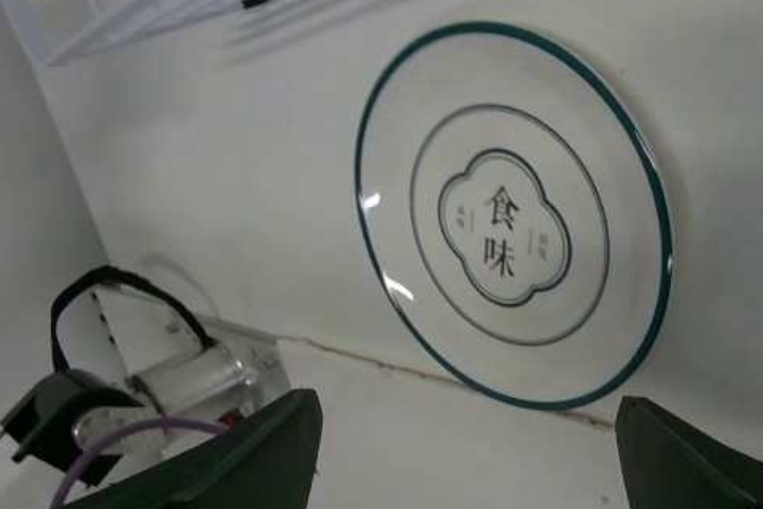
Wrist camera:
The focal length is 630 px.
**Question:** Say whether the arm needs to shift left or right to align with the plate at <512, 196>.
**Answer:** Right.

**Question:** How far forward of the tool tip is the plate, along the tool axis? A rough figure will do. Don't use digits.
**Answer:** One hundred forty-six millimetres.

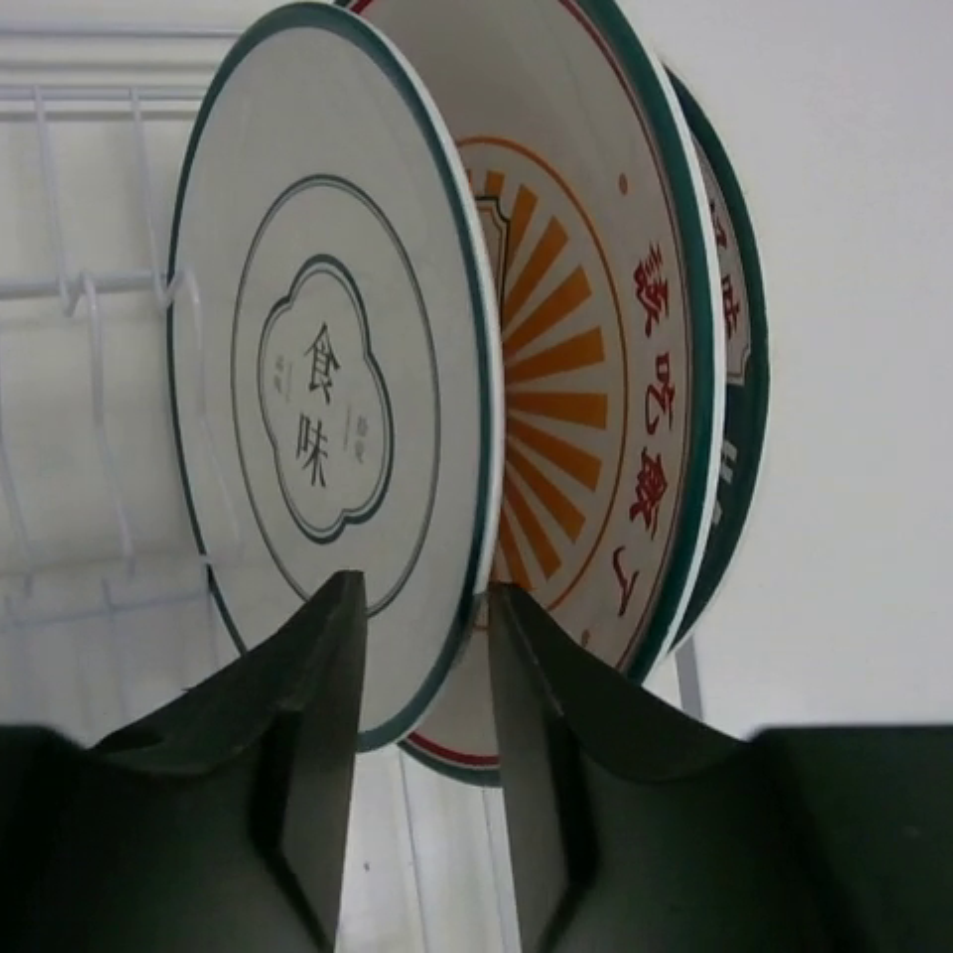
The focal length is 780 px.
**Question:** Say whether the arm needs to shift left or right to align with the plate at <326, 219>.
**Answer:** Left.

**Question:** How far forward of the tool tip is the plate at <326, 219>, along the tool axis? A rough figure will do. Don't use digits.
**Answer:** Seventy-eight millimetres.

